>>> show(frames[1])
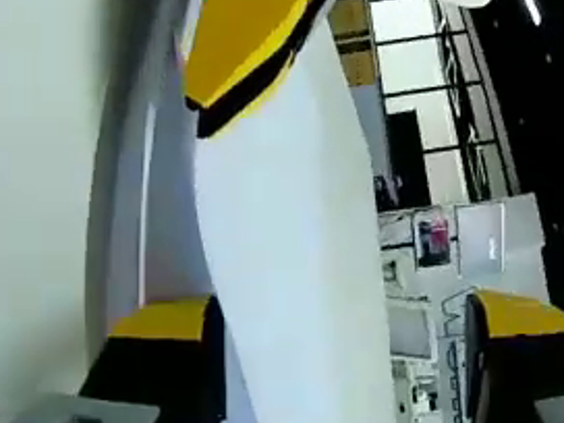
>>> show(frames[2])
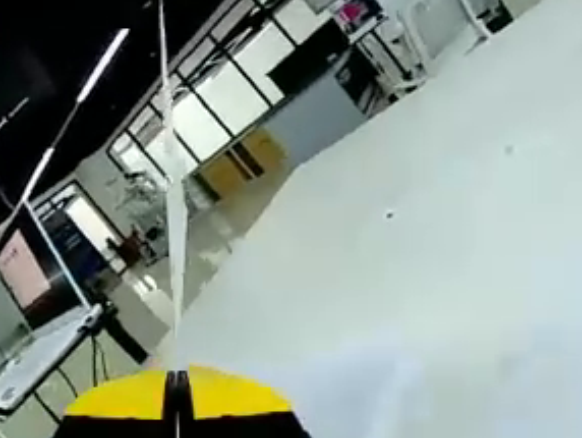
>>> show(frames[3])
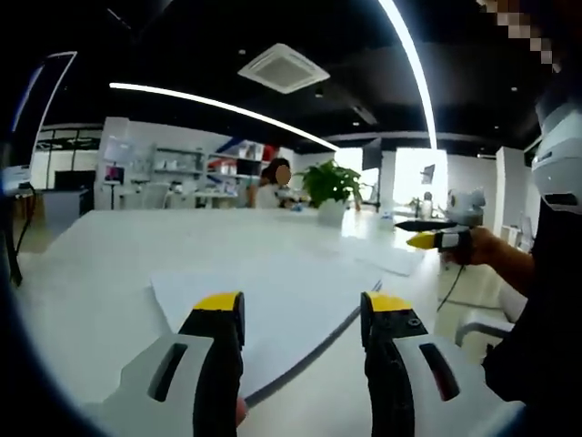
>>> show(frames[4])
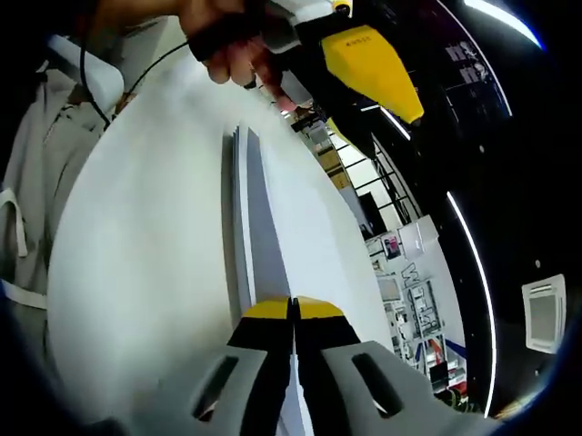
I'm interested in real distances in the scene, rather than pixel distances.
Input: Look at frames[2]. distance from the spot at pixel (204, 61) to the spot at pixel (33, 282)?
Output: 549.9 cm
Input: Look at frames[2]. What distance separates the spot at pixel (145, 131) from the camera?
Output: 555.4 cm
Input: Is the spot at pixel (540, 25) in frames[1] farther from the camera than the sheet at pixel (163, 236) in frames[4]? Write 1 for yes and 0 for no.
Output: 1
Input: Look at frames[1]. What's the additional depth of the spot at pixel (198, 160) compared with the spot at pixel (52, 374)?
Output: 6.4 cm
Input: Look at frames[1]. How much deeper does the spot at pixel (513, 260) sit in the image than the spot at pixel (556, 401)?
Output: 484.4 cm
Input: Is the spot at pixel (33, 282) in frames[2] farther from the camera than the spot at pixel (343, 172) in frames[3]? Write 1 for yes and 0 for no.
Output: 0
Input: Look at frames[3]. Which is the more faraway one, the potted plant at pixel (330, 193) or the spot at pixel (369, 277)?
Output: The potted plant at pixel (330, 193)
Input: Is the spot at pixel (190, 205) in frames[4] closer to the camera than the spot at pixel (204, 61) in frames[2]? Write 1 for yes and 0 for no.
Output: 1
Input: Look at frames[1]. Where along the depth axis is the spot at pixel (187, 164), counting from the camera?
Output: 14.8 cm
